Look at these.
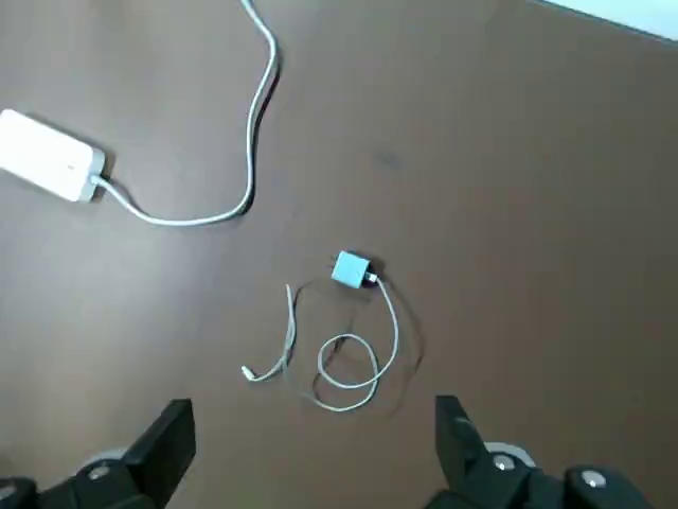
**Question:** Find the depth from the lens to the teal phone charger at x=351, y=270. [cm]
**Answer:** approximately 56.9 cm

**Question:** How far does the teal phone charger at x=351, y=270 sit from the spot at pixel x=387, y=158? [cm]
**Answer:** approximately 16.5 cm

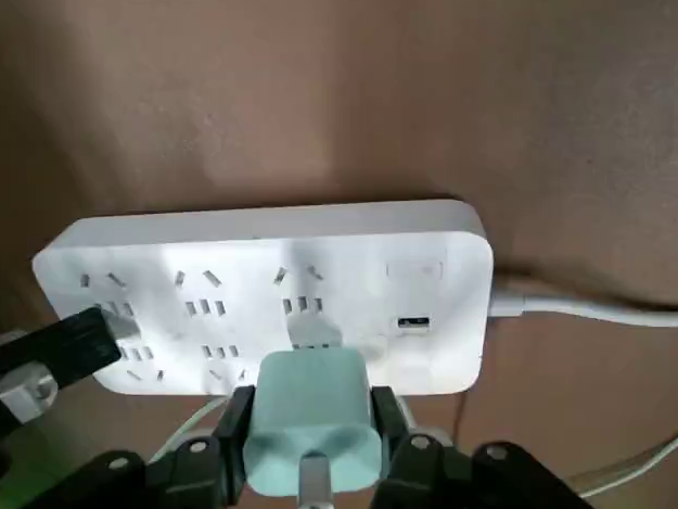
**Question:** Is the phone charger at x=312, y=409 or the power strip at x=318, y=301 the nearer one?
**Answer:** the phone charger

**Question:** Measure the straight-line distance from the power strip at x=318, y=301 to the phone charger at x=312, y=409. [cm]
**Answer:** approximately 4.6 cm

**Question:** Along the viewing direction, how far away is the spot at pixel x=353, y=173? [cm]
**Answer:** approximately 16.7 cm

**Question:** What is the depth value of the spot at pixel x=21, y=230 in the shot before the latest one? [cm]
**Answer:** approximately 68.6 cm

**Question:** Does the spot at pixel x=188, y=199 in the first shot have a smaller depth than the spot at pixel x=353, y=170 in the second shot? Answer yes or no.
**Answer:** no

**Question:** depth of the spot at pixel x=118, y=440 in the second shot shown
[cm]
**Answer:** approximately 27.6 cm

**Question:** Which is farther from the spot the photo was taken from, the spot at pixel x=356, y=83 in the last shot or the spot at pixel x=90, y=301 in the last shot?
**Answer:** the spot at pixel x=90, y=301 in the last shot

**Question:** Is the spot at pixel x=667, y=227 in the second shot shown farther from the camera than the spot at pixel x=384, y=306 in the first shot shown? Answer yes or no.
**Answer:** no

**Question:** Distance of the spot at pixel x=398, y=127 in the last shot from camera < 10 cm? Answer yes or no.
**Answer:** no

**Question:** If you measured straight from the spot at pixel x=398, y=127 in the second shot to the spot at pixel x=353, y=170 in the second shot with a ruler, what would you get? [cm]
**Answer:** approximately 2.4 cm

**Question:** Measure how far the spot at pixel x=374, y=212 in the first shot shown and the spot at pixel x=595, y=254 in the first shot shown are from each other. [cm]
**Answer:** approximately 29.9 cm

